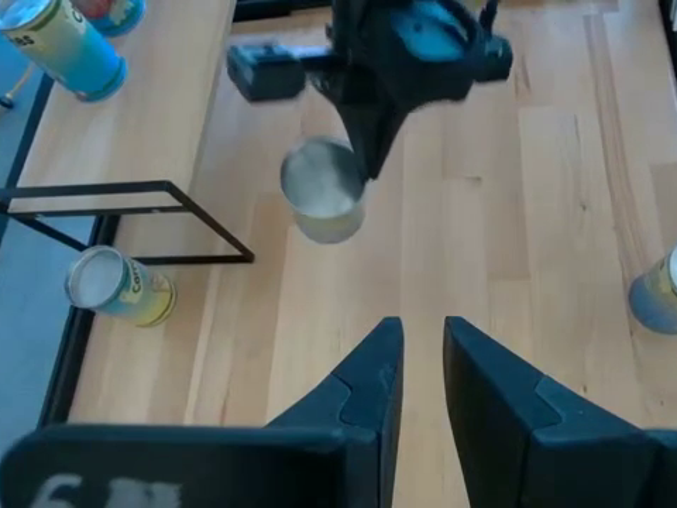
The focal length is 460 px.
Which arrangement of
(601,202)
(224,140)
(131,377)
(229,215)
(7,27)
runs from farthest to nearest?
(224,140)
(229,215)
(131,377)
(601,202)
(7,27)

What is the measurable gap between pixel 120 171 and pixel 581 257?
0.484 metres

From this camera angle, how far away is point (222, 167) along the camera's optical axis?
630 mm

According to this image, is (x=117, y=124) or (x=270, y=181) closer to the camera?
(x=117, y=124)

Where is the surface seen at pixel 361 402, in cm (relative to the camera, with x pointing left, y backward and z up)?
(-0.3, -6.5, -2.1)

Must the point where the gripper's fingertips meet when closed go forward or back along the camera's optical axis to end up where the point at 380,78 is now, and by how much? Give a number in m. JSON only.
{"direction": "forward", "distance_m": 0.159}

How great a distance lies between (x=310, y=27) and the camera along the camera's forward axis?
68.6 cm

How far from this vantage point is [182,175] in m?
0.447

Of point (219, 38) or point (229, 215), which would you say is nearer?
point (219, 38)

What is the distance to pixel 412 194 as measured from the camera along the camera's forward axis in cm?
54.8

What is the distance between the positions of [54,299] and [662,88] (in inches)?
70.21

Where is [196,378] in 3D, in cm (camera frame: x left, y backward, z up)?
(15.9, -52.9, -14.1)

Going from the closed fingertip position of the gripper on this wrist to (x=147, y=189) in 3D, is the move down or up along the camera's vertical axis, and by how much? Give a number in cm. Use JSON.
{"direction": "up", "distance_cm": 7.6}

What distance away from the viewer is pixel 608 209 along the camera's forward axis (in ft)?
1.589

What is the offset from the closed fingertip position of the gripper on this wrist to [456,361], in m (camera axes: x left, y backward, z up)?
(-0.004, 0.020, -0.001)

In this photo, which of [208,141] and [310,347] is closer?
[310,347]

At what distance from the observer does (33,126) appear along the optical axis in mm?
1995

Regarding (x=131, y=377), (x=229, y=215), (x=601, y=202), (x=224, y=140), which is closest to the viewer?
(x=601, y=202)

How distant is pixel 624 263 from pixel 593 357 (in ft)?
0.358

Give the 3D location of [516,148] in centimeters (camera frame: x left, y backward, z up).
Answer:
(-21.6, -53.7, 12.8)

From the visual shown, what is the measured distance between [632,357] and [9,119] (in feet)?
7.997

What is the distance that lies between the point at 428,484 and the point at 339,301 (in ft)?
0.689

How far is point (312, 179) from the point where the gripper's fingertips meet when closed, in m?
0.252

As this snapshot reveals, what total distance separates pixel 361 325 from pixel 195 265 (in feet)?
0.745

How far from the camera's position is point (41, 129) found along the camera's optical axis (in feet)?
1.692

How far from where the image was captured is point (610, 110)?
1.725ft

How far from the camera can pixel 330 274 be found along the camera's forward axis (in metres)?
0.536
